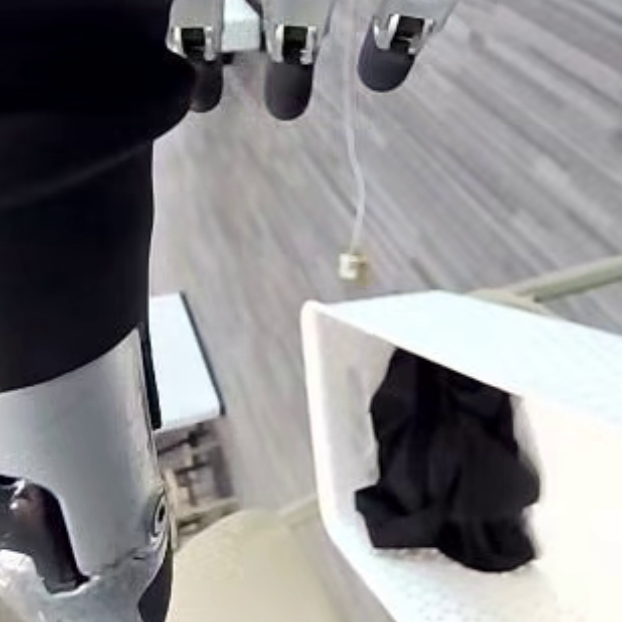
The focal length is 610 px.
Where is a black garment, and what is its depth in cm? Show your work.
Location: (455, 486)
Opposite edges: (380, 450), (537, 475)
Span in the image = √((537 − 380)² + (475 − 450)²) = 159 px
Actual span ≈ 13.7 cm
Distance = focal length × actual span ÷ span in the image = 610 × 13.7 ÷ 159 = 52.6 cm
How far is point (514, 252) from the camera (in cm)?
108.0
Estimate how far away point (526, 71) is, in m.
0.998
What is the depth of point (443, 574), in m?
0.530
